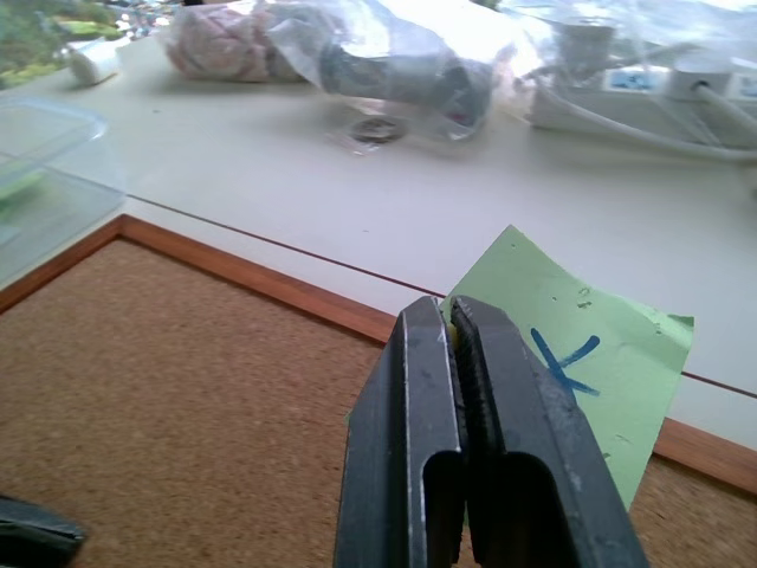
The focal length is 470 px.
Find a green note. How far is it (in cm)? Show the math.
Pixel: (627, 375)
Edge pixels: (507, 228), (663, 416)
Apparent span = sqrt((663 - 507)^2 + (416 - 228)^2) = 244 px
True span ≈ 6.1 cm
Distance from the camera = focal length * true span / apparent span = 470 * 6.1 / 244 = 11.8 cm
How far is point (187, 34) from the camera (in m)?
0.52
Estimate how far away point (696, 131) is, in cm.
30.8
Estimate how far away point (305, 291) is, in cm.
26.2
